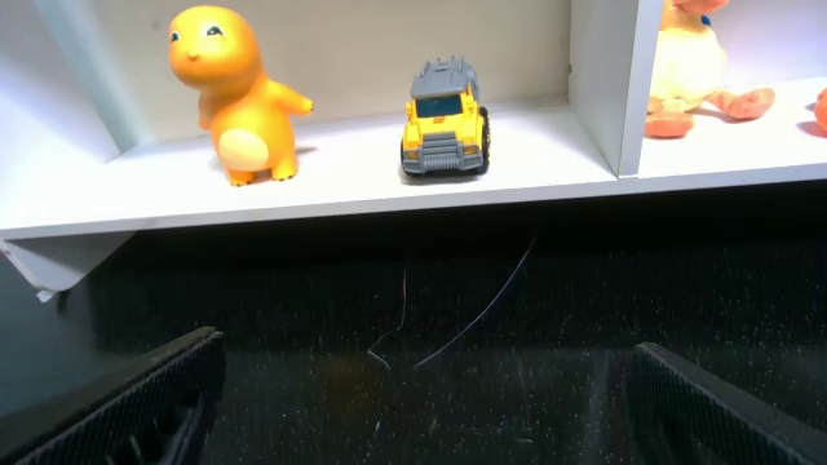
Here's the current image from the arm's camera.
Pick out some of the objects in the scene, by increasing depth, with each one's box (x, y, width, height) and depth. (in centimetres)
1. yellow toy truck: [401, 57, 89, 120]; 28.3 cm
2. orange dinosaur figurine: [169, 6, 144, 180]; 28.6 cm
3. yellow plush toy: [646, 0, 129, 138]; 30.5 cm

